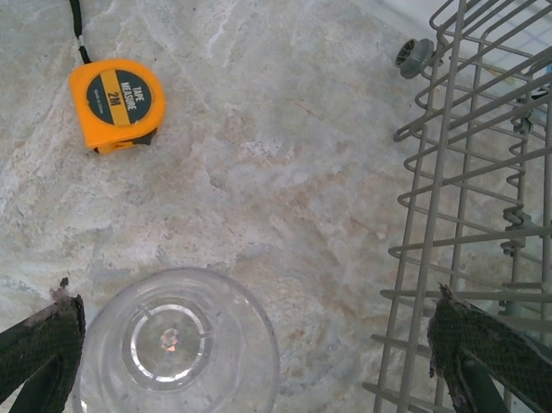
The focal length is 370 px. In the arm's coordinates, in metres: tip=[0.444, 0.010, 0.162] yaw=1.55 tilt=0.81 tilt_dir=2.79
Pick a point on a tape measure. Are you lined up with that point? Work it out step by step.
Tape measure: pixel (116, 105)
Where the gripper would land, going straight down: (181, 305)
Offset right in the image ≈ -0.051 m
Offset up in the image ≈ 0.126 m
Image right, in the arm's axes = (cos(yaw), sin(yaw)) = (cos(1.55), sin(1.55)) = (0.021, 1.000)
Image up, in the arm's axes = (-sin(yaw), cos(yaw)) = (-1.000, 0.021)
Move = offset right * image right + offset up * image up = -0.051 * (0.021, 1.000) + 0.126 * (-1.000, 0.021) = (-0.127, -0.048) m
Target = tip + move = (0.444, 0.010) + (-0.127, -0.048) = (0.317, -0.038) m
Length of the move = sqrt((-0.127)^2 + (-0.048)^2) = 0.136 m
Lined up (within 0.02 m)? 0.136 >= 0.02, so no
